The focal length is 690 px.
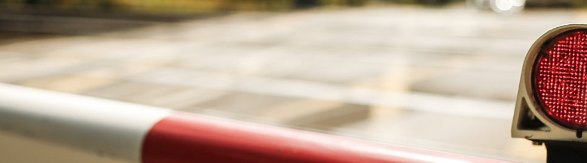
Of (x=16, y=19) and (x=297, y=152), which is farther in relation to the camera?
(x=16, y=19)

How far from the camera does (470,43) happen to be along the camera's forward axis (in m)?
12.1

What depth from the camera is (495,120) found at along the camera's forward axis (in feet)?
18.4

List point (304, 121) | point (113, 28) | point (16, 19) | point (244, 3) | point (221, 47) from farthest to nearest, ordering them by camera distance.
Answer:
1. point (244, 3)
2. point (16, 19)
3. point (113, 28)
4. point (221, 47)
5. point (304, 121)

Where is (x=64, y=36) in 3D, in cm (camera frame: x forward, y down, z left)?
(1321, -83, 418)

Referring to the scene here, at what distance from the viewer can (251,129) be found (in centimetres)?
118

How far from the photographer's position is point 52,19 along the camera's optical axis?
18.7 m

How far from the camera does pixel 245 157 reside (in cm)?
113

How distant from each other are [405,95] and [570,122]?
19.6 ft

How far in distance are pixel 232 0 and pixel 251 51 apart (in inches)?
723

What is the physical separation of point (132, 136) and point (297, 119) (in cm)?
441

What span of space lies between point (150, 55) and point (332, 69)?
2.93 metres

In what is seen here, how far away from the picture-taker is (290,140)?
1116mm

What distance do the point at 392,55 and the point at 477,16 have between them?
460 inches

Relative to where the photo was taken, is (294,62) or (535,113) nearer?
(535,113)

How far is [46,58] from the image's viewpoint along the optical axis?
9.75 m

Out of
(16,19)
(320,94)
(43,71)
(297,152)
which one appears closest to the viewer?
(297,152)

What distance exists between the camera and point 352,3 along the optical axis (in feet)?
95.5

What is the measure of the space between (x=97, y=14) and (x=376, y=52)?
13.6 m

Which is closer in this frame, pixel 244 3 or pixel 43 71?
pixel 43 71

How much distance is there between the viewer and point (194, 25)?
16.3 metres

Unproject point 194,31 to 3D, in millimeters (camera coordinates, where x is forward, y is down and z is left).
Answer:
(14482, -1032, 2000)

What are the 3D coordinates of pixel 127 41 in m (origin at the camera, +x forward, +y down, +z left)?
(12.24, -0.69, 2.83)
